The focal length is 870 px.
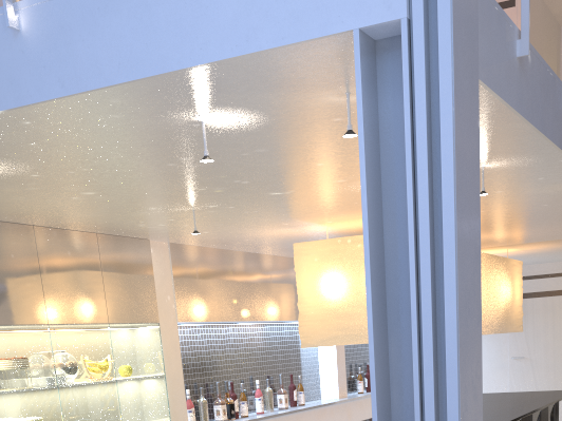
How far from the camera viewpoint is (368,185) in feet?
5.22

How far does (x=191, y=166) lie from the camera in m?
2.58

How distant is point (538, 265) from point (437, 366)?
18.8 feet

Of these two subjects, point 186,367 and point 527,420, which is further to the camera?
point 186,367

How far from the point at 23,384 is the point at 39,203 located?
0.65 meters

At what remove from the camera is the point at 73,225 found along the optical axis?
3479 millimetres

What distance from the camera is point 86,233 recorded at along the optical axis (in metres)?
3.66

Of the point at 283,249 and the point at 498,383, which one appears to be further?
the point at 498,383

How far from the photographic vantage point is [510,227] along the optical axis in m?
4.46

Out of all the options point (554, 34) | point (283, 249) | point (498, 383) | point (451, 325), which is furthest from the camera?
point (498, 383)

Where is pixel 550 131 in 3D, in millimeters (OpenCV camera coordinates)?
(703, -193, 2550)

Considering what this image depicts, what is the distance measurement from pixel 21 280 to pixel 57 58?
1578 mm

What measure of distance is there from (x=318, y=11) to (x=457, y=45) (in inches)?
9.2

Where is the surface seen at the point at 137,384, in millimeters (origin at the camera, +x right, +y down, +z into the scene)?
(-610, 673, 3765)

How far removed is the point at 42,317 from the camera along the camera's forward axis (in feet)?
11.0

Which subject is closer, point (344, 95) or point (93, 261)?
point (344, 95)

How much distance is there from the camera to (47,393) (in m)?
3.28

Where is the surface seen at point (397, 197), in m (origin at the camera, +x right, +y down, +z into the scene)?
(0.20, -0.02, 1.63)

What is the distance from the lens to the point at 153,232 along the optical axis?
3817 mm

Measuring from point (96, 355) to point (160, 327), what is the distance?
458 millimetres

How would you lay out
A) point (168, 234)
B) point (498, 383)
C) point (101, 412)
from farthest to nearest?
point (498, 383) > point (168, 234) > point (101, 412)

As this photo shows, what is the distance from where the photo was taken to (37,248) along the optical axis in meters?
3.41

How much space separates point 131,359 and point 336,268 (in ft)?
3.03
